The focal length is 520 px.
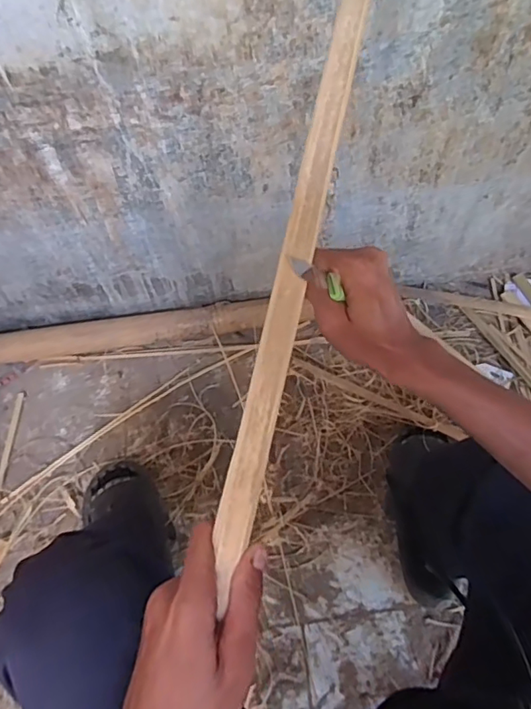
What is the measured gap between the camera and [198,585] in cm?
35.7

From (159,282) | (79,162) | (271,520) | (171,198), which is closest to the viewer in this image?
(79,162)

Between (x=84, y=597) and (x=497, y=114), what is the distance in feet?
2.626

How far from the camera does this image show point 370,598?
0.958 metres

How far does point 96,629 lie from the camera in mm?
444

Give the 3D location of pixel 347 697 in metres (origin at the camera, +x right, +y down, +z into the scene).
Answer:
(0.131, 0.521, 0.905)

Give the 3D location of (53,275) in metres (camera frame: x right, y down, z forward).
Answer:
(-0.409, -0.161, 1.028)

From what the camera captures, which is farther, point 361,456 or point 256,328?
point 256,328

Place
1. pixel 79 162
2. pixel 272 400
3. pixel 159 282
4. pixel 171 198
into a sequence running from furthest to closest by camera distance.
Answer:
pixel 159 282
pixel 171 198
pixel 79 162
pixel 272 400

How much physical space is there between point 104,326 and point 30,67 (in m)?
0.645

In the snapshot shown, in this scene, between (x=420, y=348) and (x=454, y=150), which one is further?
(x=454, y=150)

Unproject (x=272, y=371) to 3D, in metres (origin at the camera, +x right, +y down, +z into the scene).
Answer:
(0.006, 0.009, 0.367)

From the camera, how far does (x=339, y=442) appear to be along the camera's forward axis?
104.0 cm

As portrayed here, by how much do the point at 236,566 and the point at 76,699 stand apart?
18.3cm

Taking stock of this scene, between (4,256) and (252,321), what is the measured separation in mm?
494

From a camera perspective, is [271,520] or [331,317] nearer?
[331,317]

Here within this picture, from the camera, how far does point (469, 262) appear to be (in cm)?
113.2

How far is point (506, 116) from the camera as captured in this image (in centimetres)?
74.9

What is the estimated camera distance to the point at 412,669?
2.997ft

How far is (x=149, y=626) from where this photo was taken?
359 millimetres

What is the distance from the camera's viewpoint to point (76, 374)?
1161 mm

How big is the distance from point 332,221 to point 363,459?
456 millimetres

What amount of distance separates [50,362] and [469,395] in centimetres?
97.9
